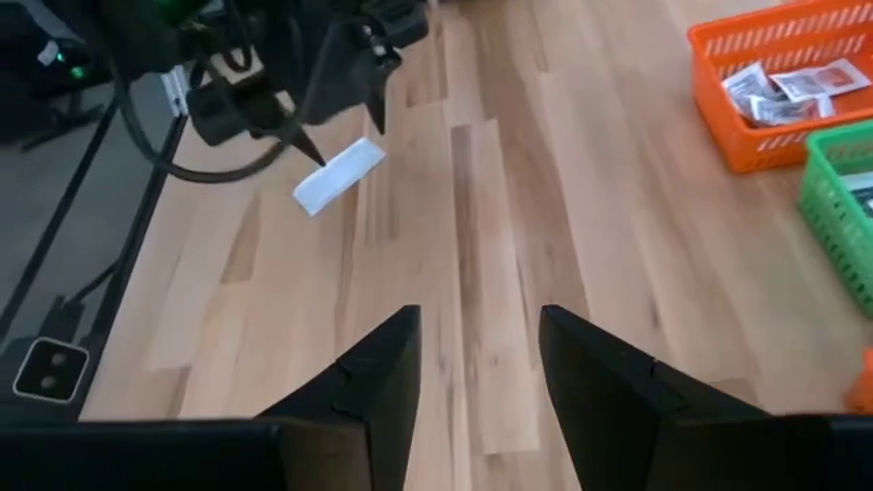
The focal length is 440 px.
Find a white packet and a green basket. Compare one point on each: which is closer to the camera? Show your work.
White packet: at (774, 113), depth: about 32.0 cm
Green basket: at (840, 145), depth: about 26.2 cm
Depths: 26.2 < 32.0
Answer: green basket
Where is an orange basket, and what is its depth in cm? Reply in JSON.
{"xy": [793, 36], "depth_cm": 32.9}
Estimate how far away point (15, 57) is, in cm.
57.6
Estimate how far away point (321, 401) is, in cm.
6.1
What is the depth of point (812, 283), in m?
0.273
